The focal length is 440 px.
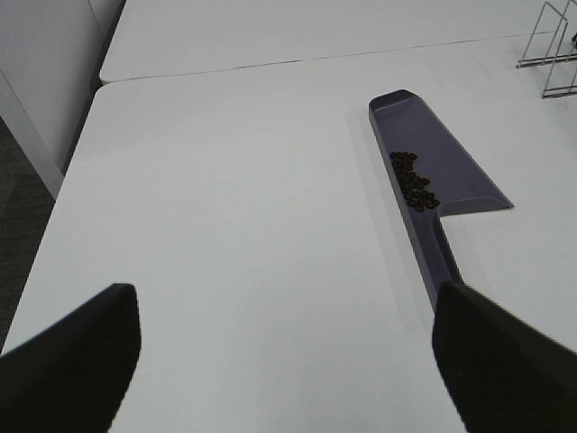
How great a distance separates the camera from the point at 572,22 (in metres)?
0.71

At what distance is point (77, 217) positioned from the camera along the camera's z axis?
50.0cm

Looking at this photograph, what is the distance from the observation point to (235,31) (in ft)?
2.50

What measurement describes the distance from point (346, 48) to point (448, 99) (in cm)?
19.1

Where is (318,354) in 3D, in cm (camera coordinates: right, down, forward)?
(2.7, 13.2, 37.6)

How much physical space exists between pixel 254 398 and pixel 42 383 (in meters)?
0.31

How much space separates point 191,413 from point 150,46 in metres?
0.60

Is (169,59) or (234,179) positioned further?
(169,59)

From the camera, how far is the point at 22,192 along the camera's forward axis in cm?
152.9

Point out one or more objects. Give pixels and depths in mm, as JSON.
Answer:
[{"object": "dustpan", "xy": [441, 167], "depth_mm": 510}]

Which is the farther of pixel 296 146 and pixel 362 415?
pixel 296 146

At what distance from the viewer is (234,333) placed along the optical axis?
0.39 m

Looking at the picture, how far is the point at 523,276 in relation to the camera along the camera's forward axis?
0.41m

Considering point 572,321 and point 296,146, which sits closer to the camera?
point 572,321

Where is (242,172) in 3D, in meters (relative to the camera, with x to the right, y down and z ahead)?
(-0.053, -0.029, 0.530)

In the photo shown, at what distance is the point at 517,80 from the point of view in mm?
613

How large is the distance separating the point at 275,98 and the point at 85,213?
289 mm

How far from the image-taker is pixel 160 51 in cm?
73.5
